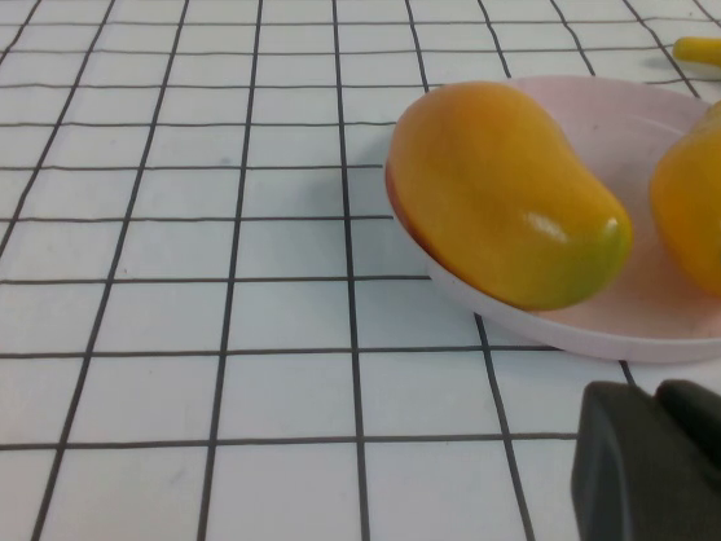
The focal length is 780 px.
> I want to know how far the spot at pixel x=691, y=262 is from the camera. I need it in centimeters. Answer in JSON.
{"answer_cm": 27.9}
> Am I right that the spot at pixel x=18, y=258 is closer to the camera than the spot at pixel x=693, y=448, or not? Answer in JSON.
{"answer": false}
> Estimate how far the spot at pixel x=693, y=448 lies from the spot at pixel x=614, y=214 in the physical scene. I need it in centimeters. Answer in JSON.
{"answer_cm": 17.6}
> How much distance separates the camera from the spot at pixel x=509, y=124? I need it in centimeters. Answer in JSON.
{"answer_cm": 28.3}
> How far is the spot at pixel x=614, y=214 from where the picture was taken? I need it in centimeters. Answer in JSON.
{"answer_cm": 25.7}
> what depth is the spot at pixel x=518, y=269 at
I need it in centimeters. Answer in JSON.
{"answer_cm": 26.4}
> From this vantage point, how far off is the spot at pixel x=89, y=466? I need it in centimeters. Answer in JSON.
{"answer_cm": 24.9}
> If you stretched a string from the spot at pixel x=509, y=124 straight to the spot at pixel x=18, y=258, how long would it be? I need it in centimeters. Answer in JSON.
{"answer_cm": 20.5}
